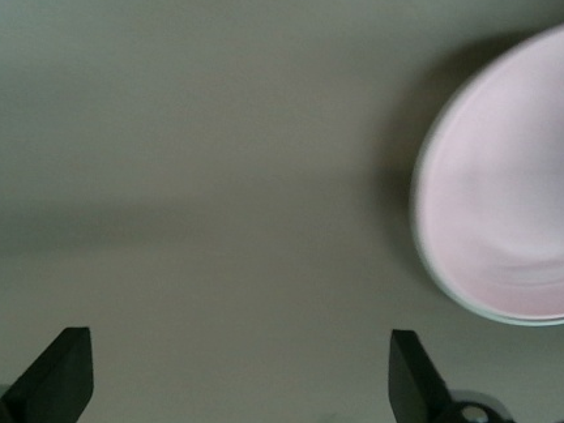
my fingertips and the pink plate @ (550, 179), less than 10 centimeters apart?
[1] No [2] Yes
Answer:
1
